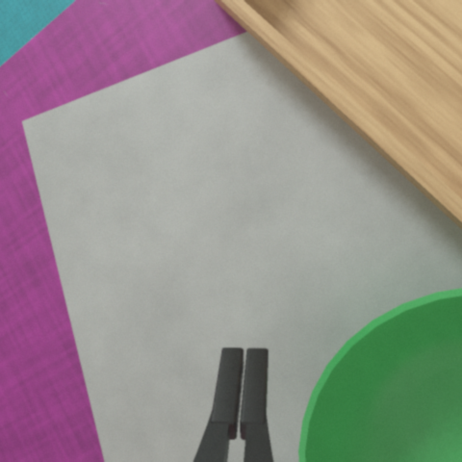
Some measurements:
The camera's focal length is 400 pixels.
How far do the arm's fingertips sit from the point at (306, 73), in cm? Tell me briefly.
12.8 cm, roughly.

